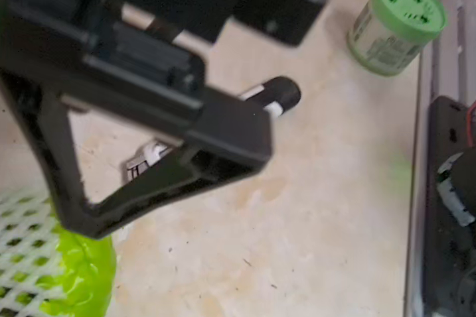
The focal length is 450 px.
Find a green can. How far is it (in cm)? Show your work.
Position in the image: (400, 21)
Edge pixels: (369, 0), (419, 50)
Size in pixels = sqrt((419 - 369)^2 + (50 - 0)^2) = 71 px
Physical size: about 5.9 cm
Depth = focal length * physical size / size in pixels = 450 * 5.9 / 71 = 37.4 cm
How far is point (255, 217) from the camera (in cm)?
30.3
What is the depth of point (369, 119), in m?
0.379
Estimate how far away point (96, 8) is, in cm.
9.2
